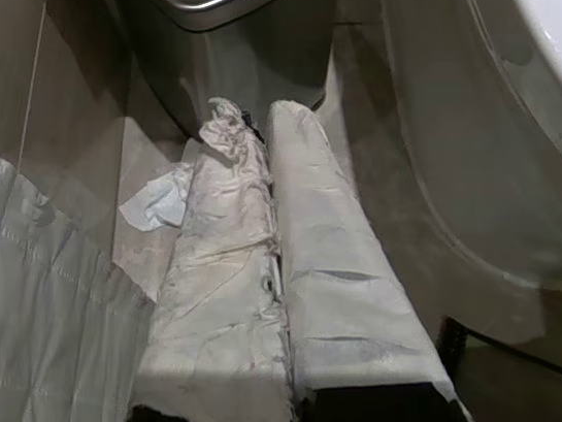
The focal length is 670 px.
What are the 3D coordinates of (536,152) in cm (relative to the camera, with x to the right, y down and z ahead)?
(16.2, -3.9, 45.3)

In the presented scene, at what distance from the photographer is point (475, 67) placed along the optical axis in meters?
0.52

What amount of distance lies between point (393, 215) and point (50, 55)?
0.38 m

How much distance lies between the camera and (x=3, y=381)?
22.5cm

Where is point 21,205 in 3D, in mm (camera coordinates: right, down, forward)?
(-93, -2, 232)

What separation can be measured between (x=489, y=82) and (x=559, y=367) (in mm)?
286

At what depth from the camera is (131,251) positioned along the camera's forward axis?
0.71 metres

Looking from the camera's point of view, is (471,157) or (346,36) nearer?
(471,157)

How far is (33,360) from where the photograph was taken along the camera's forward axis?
25.2 centimetres

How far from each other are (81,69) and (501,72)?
365mm

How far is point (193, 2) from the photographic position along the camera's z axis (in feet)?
1.54

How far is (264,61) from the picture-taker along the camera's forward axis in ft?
1.90

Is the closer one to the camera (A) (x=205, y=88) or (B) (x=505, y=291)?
(A) (x=205, y=88)

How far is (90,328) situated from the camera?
0.32m

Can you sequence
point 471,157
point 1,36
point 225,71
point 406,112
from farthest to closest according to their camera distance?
point 406,112 → point 471,157 → point 225,71 → point 1,36

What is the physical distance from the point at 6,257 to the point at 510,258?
1.833 ft

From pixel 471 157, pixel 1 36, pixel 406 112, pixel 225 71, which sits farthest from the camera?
pixel 406 112

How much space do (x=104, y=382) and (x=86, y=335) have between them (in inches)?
1.77

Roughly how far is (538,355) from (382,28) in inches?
15.28

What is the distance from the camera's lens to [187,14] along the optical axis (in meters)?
0.47

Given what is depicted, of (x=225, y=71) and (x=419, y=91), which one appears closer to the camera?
(x=225, y=71)

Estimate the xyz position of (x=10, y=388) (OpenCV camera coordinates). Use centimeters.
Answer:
(-9.5, 6.3, 23.2)

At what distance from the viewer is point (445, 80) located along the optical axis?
637 millimetres
